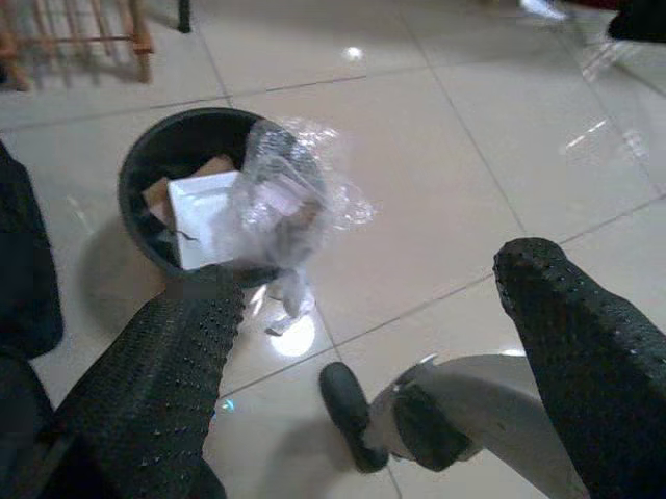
Question: I need to know which is nearer the camera, the surface at [220, 356] or the surface at [478, 282].
Answer: The surface at [220, 356]

Question: Which is the far one, the surface at [1, 210] or the surface at [600, 346]?
Answer: The surface at [1, 210]

Question: Give me the range from the camera to the surface at [289, 399].
Answer: Approx. 66.1 cm

